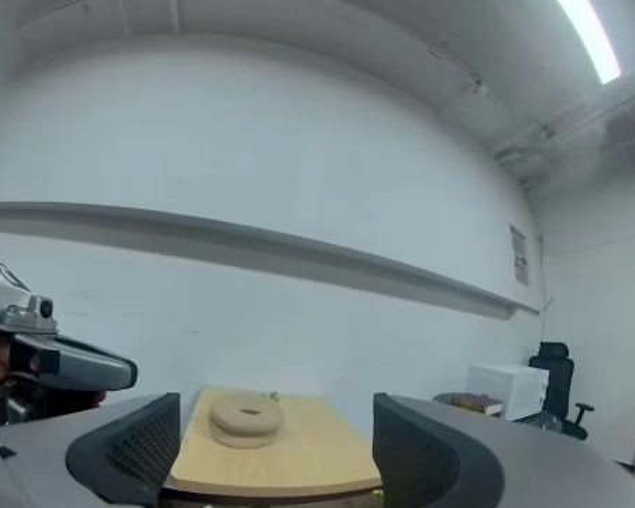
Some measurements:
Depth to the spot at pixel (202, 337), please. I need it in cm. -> 83.2 centimetres
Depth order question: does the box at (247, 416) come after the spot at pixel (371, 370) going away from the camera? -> no
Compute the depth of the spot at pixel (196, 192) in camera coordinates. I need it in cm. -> 83.0 centimetres
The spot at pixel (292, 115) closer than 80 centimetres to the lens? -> no
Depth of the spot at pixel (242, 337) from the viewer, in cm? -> 89.9 centimetres
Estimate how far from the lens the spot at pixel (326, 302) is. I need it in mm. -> 1096 millimetres
